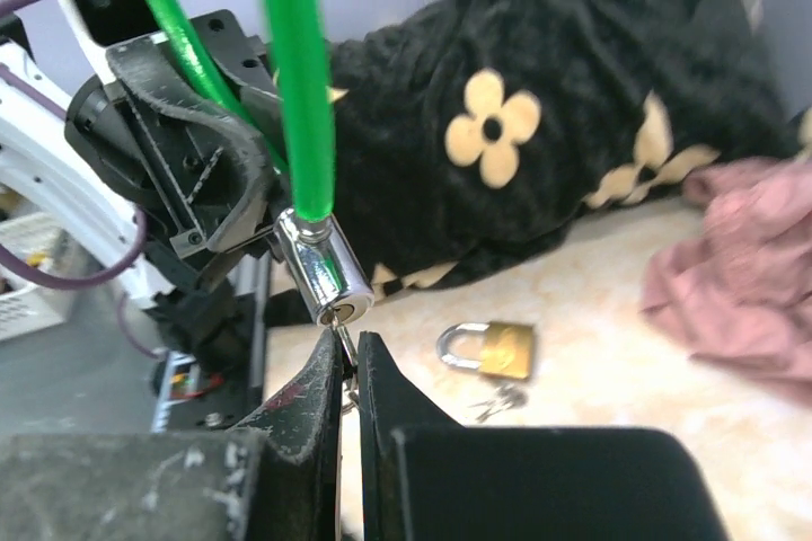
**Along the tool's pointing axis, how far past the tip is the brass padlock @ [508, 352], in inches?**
roughly 7.3 inches

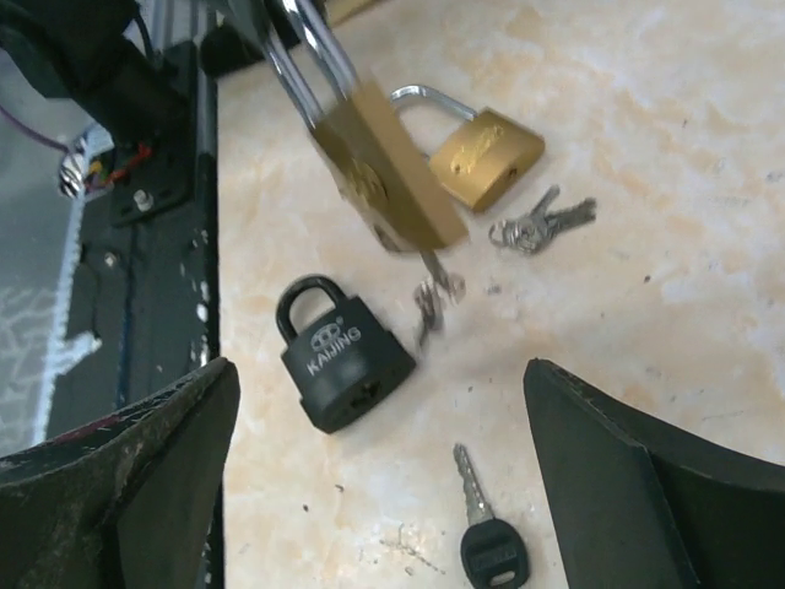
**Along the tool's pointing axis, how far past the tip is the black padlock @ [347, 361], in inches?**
roughly 2.3 inches

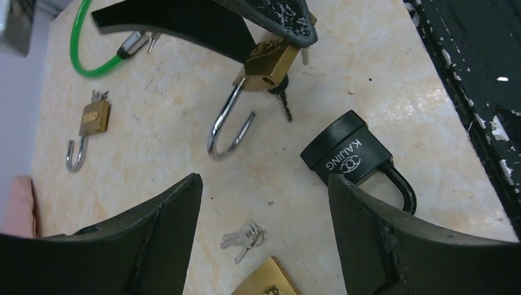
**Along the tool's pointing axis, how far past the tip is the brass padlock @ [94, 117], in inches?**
roughly 9.0 inches

